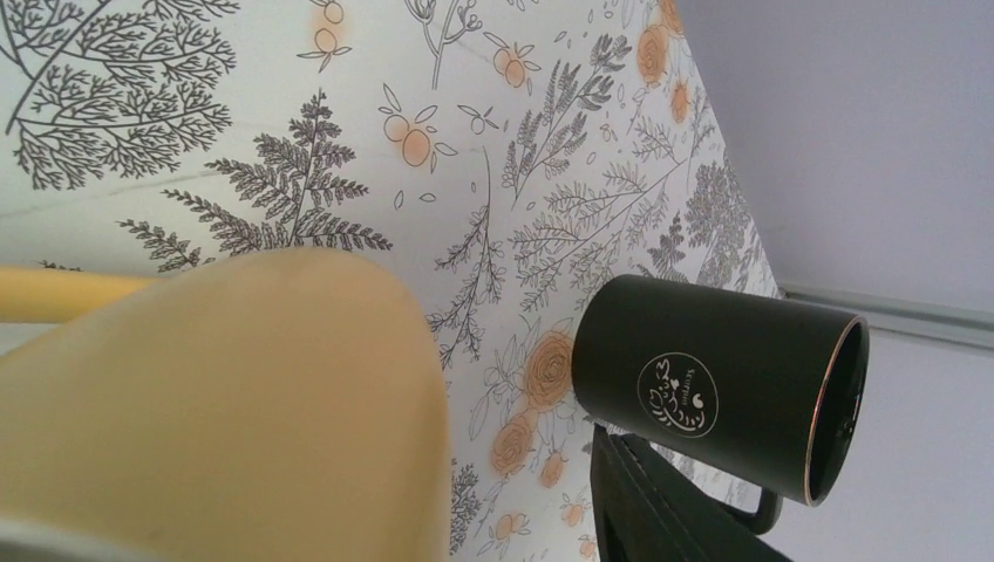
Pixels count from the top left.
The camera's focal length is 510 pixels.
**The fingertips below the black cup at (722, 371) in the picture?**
Yes.

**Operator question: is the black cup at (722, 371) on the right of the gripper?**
Yes.

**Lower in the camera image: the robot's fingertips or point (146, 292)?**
The robot's fingertips.

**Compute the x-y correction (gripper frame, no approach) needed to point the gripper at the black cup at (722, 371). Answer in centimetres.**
8.6 to the right and 4.8 down

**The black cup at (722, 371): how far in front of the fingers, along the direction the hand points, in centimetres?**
10.1

